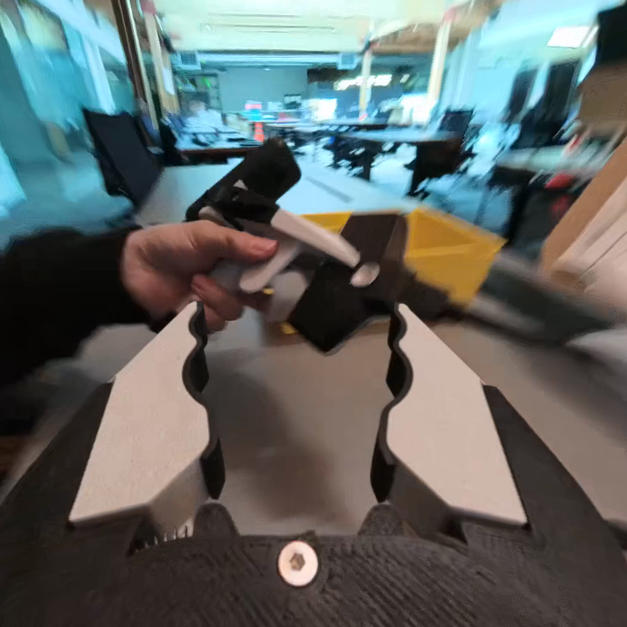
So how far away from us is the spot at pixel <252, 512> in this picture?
Roughly 232 mm.
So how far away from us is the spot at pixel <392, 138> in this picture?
Roughly 3279 mm.
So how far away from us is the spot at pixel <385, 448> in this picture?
Roughly 71 mm.
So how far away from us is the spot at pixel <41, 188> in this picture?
Roughly 4627 mm.
